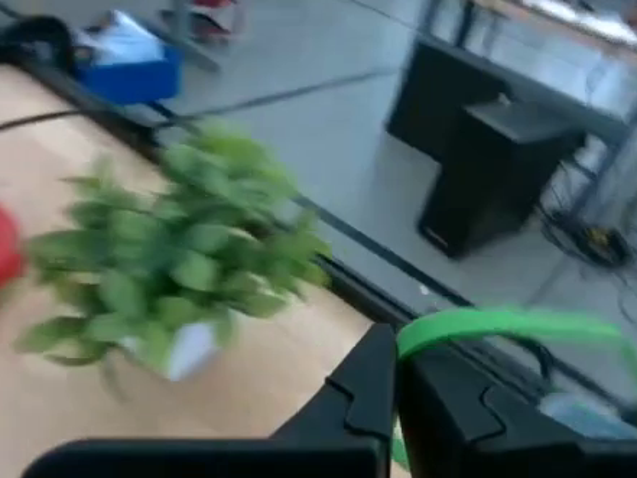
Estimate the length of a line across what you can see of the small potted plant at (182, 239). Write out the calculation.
Actual size ≈ 14.5 cm
Edge pixels: (20, 348), (283, 173)
Size in the image = √((283 − 20)² + (348 − 173)²) = 316 px
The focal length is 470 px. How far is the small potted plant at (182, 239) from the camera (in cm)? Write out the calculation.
Distance = focal length × actual size ÷ size in the image = 470 × 14.5 ÷ 316 = 21.6 cm
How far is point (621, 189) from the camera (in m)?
2.543
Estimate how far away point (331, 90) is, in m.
2.905
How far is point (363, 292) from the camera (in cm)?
39.3
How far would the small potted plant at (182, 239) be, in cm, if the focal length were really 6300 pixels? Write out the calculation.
Distance = focal length × actual size ÷ size in the image = 6300 × 14.5 ÷ 316 = 289.1 cm
